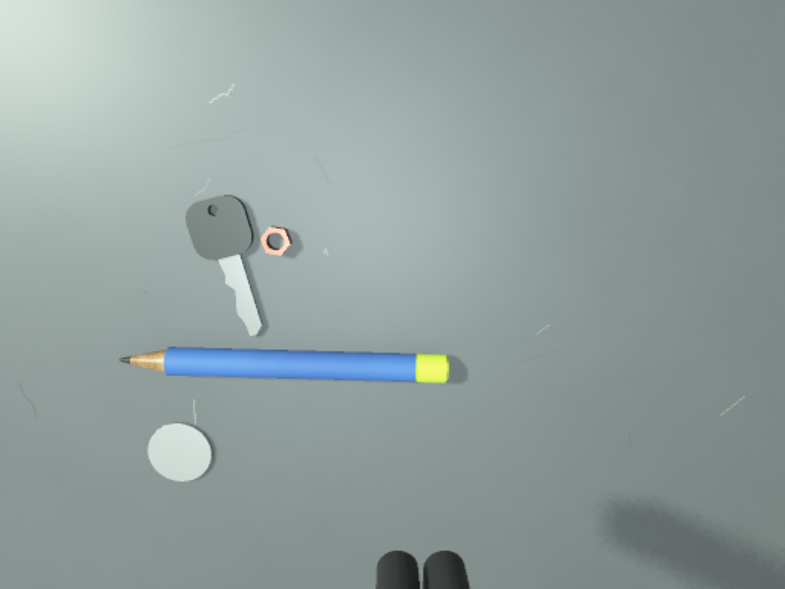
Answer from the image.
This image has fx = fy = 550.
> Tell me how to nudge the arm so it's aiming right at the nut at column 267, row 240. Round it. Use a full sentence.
The in-plane displacement between the gripper axis and the nut at column 267, row 240 amounts to 5 cm to the left and 7 cm up.
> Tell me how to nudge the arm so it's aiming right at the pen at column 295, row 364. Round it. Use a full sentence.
The in-plane displacement between the gripper axis and the pen at column 295, row 364 amounts to 4 cm to the left and 2 cm up.
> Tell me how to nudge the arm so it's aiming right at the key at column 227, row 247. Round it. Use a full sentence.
The in-plane displacement between the gripper axis and the key at column 227, row 247 amounts to 7 cm to the left and 7 cm up.
